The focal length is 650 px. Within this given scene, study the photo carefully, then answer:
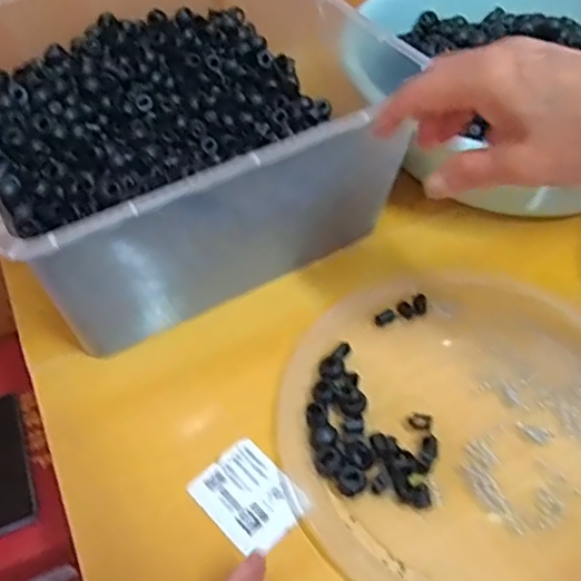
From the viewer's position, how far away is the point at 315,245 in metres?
0.505

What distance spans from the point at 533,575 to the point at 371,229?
260 millimetres

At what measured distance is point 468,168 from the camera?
0.317m

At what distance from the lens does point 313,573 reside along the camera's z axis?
367 millimetres

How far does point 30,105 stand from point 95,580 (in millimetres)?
339

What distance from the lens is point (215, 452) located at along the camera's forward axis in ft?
1.370

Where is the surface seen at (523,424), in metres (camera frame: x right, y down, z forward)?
(0.143, 0.082, 0.420)

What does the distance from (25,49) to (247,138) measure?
0.220 metres

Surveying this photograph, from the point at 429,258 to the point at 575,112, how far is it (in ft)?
0.784

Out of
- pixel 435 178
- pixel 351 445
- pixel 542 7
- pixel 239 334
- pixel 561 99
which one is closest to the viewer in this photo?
pixel 561 99

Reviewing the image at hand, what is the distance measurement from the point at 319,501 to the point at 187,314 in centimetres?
16.5

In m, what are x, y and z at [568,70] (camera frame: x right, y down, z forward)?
(0.117, -0.093, 0.280)

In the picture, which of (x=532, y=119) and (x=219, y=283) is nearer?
(x=532, y=119)

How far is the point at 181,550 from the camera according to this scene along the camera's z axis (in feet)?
1.239

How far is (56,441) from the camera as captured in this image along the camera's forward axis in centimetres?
40.6

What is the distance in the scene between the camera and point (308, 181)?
1.594 ft

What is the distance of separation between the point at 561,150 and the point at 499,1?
0.419 meters

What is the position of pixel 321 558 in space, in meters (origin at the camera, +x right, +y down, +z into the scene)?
(0.016, 0.147, 0.372)

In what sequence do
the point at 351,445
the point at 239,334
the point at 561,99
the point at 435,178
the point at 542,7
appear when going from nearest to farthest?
the point at 561,99 < the point at 435,178 < the point at 351,445 < the point at 239,334 < the point at 542,7

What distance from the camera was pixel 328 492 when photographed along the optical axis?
1.279 feet

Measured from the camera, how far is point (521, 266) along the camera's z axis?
49.2cm

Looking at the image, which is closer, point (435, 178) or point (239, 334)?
point (435, 178)

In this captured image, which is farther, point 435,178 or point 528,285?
point 528,285
